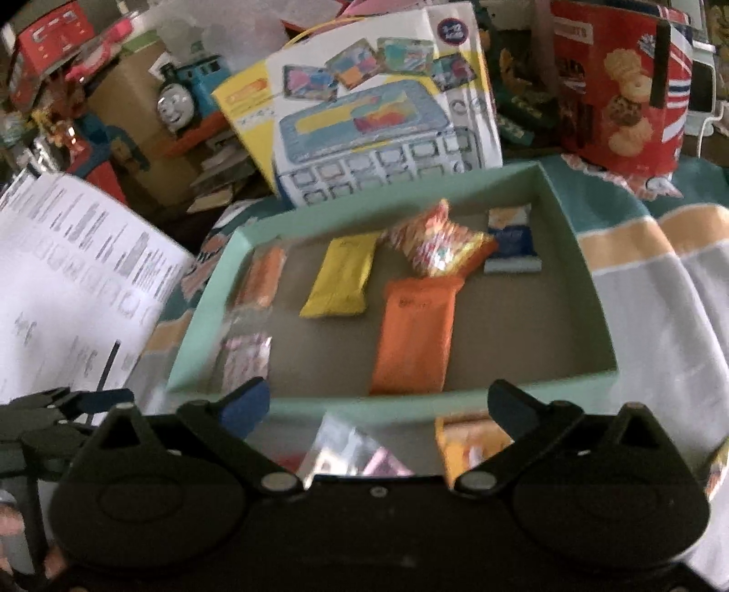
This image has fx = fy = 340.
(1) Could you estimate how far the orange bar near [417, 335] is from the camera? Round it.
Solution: 26 cm
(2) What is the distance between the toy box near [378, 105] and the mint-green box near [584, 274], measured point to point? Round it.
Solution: 27 cm
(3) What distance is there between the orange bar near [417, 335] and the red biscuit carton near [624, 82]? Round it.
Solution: 35 cm
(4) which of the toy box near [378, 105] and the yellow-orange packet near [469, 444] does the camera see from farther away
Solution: the toy box
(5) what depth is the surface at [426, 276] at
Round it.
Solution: 29 cm
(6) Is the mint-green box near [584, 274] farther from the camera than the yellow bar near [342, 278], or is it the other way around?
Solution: the yellow bar
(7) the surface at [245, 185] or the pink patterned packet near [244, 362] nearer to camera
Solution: the pink patterned packet near [244, 362]
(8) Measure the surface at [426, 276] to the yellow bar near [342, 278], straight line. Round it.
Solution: 9 cm
